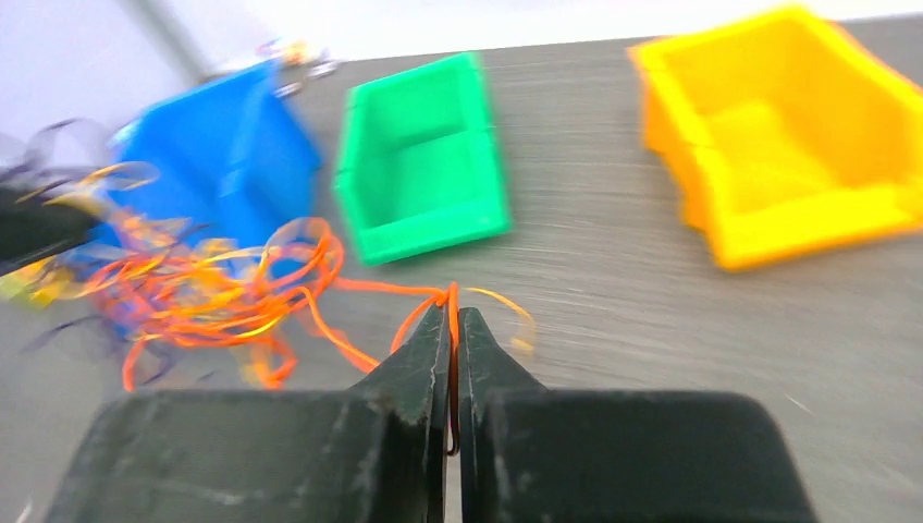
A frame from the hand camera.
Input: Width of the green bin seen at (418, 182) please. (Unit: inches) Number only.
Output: 5.1
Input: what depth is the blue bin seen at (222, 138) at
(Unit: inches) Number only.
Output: 20.1
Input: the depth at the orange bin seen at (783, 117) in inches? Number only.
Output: 14.7
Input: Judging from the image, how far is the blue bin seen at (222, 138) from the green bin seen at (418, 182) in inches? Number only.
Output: 9.2
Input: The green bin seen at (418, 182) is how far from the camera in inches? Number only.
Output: 18.0
